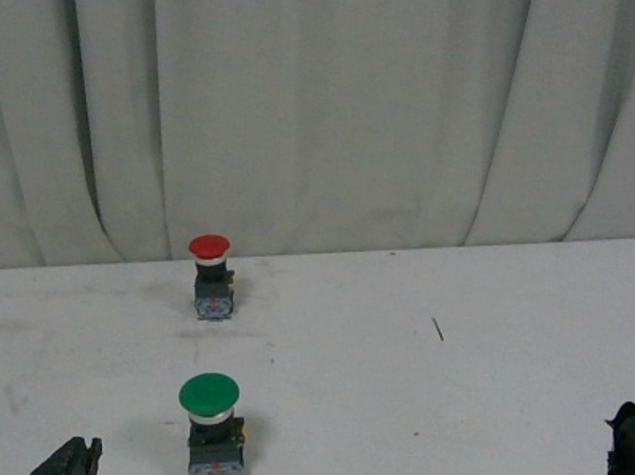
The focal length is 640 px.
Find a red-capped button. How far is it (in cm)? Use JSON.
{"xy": [209, 246], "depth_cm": 58.7}
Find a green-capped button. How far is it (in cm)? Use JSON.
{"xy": [209, 394], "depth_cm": 40.4}
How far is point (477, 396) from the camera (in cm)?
51.1
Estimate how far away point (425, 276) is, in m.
0.673
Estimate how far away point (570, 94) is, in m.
0.622
